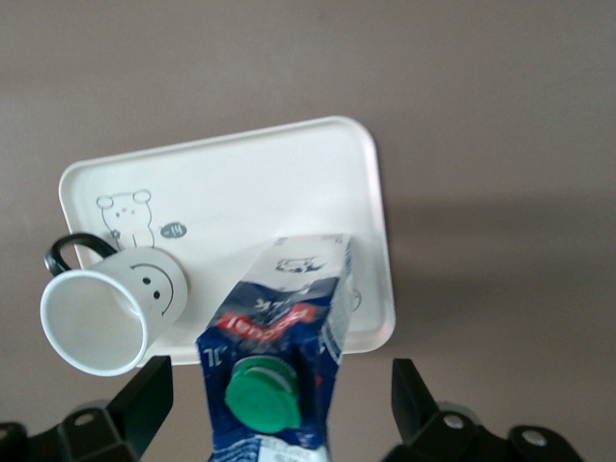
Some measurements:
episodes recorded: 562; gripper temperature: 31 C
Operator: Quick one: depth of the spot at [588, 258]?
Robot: Depth: 320 mm.
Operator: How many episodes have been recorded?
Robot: 562 episodes
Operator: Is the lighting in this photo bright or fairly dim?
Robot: The lighting is fairly dim, with soft shadows on the surface.
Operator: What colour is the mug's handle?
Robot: Black
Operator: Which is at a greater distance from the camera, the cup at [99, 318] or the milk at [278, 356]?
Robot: The cup is farther.
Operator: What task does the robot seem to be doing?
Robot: Probably moving or pouring from a carton
